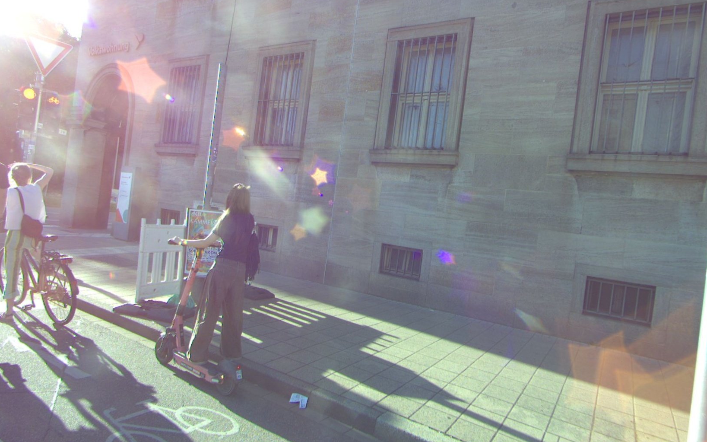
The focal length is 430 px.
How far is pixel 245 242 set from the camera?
3951 millimetres

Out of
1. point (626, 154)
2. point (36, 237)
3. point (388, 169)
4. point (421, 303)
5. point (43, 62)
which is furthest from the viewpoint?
point (43, 62)

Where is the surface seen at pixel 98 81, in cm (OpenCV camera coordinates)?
(-792, -417, 1349)

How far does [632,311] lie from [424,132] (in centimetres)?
425

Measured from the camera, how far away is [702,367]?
521cm

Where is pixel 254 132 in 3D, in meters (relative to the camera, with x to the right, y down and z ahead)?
(-2.22, -1.89, 9.63)

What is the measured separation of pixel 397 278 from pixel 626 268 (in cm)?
349

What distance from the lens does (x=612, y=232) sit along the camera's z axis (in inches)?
230

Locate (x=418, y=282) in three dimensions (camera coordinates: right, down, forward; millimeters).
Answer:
(1131, 1024, 7337)

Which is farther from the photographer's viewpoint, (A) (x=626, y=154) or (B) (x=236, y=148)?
(B) (x=236, y=148)

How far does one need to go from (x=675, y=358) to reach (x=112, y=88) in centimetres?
1566

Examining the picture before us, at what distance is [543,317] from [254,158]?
6.61 metres

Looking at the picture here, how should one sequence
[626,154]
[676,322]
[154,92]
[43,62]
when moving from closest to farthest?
[676,322] < [626,154] < [43,62] < [154,92]

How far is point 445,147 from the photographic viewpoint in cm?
718

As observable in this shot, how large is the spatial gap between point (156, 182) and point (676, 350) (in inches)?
455

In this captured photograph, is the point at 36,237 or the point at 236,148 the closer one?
the point at 36,237

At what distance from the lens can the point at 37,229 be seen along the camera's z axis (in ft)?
15.7

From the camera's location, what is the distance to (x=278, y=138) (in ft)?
31.9

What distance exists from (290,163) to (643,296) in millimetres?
6590

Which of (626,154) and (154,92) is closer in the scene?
(626,154)

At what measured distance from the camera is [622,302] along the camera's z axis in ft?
19.4

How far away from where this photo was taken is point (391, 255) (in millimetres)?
7964

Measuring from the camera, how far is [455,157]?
7.04 meters
